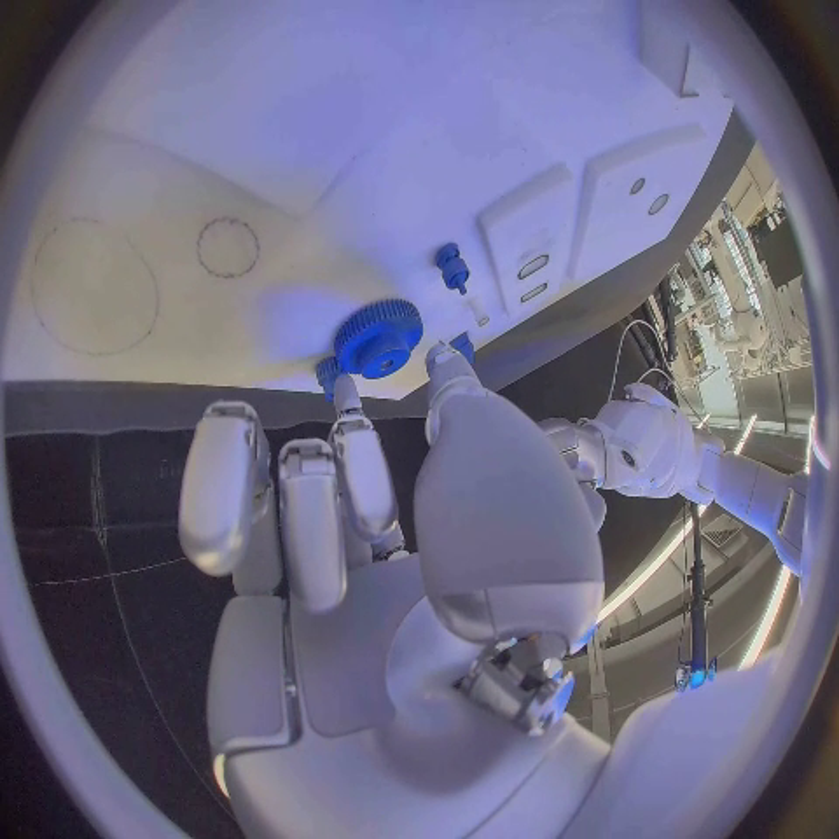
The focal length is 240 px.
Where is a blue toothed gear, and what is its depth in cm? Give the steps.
Pixel: (374, 341)
Opposite edges: (335, 354), (422, 325)
Size in the image = √((422 − 335)² + (354 − 325)²) = 92 px
Actual size ≈ 5.7 cm
Depth = focal length × actual size / size in the image = 240 × 5.7 / 92 = 14.9 cm
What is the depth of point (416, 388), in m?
0.32
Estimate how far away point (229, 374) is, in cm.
12.2
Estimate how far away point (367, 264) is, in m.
0.10
